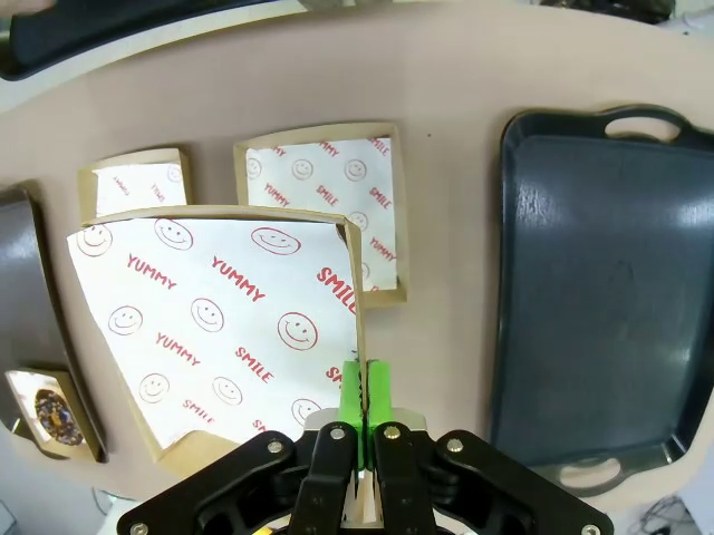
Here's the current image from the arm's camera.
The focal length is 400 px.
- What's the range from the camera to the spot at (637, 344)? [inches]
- 13.5 inches.
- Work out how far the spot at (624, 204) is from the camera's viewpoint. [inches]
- 12.0 inches.
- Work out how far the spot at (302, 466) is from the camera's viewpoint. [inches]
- 3.7 inches.
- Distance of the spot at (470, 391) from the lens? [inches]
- 15.0 inches.
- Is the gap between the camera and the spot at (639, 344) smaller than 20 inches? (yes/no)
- Yes.
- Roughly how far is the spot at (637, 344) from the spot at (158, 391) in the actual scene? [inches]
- 16.5 inches.
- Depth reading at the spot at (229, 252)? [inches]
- 5.5 inches.
